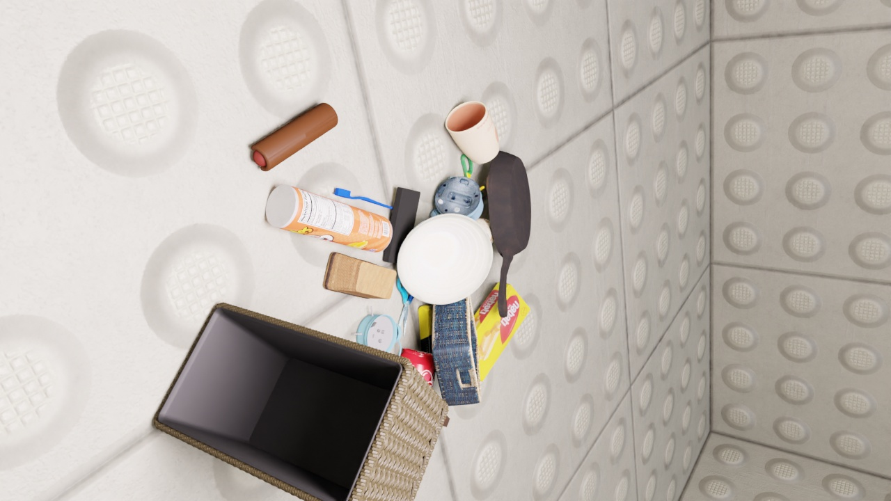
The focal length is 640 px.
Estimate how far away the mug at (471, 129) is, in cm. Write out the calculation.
Edges: (457, 105), (491, 160)
True size parallel to the image plane ≈ 12.7 cm
Apparent size = √((491 - 457)² + (160 - 105)²) = 65 px
Depth = focal length · true size / apparent size = 640 · 12.7 / 65 = 125.0 cm
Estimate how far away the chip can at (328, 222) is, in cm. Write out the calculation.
Edges: (266, 201), (392, 236)
True size parallel to the image plane ≈ 19.9 cm
Apparent size = √((392 - 266)² + (236 - 201)²) = 131 px
Depth = focal length · true size / apparent size = 640 · 19.9 / 131 = 97.2 cm
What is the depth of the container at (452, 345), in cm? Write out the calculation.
Edges: (451, 303), (458, 405)
True size parallel to the image plane ≈ 19.0 cm
Apparent size = √((458 - 451)² + (405 - 303)²) = 102 px
Depth = focal length · true size / apparent size = 640 · 19.0 / 102 = 119.2 cm
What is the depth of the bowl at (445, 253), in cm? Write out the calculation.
Edges: (396, 261), (493, 261)
True size parallel to the image plane ≈ 17.6 cm
Apparent size = 493 - 396 = 97 px
Depth = focal length · true size / apparent size = 640 · 17.6 / 97 = 116.1 cm
